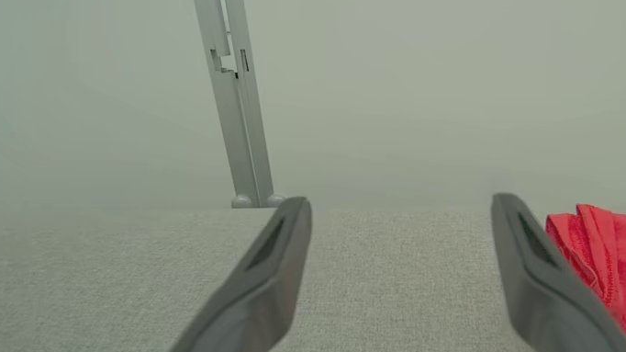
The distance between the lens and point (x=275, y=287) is 8.5 cm.
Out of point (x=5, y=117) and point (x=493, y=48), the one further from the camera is point (x=5, y=117).
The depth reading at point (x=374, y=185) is 80.9 cm.
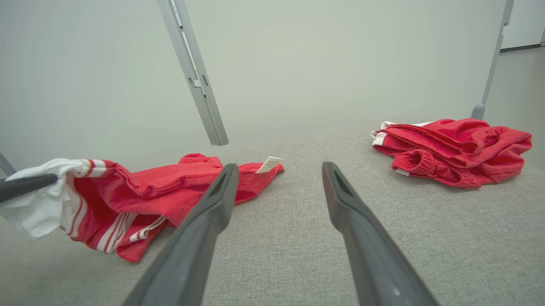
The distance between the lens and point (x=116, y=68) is 71.2 cm.
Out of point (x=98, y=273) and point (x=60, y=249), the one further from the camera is point (x=60, y=249).
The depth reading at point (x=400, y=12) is 61.0 cm.
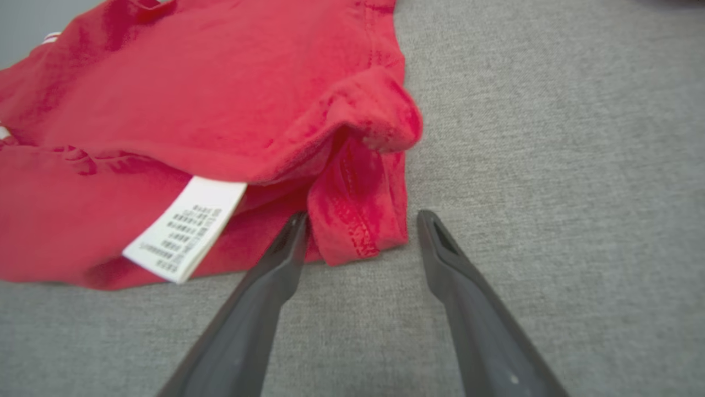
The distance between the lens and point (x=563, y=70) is 12.0 cm.
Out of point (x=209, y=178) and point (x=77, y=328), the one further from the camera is point (x=77, y=328).
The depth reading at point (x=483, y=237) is 9.7 cm.
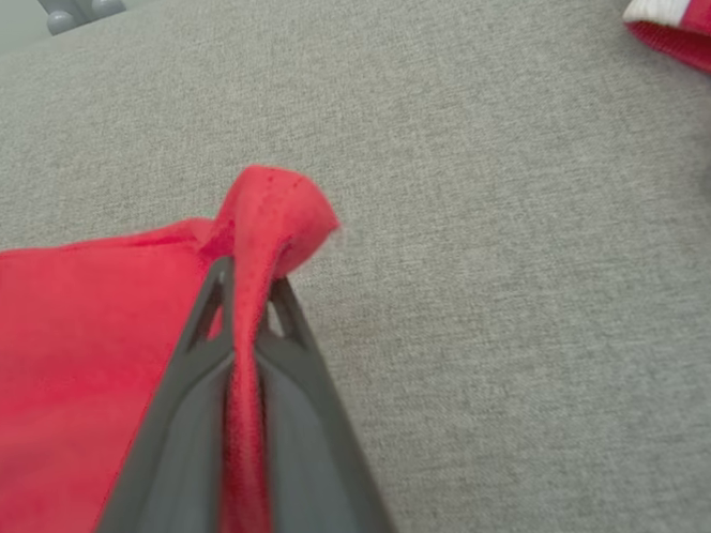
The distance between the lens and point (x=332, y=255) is 19.2 cm.
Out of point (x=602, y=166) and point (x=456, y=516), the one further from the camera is point (x=602, y=166).
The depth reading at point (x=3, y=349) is 17.9 cm.
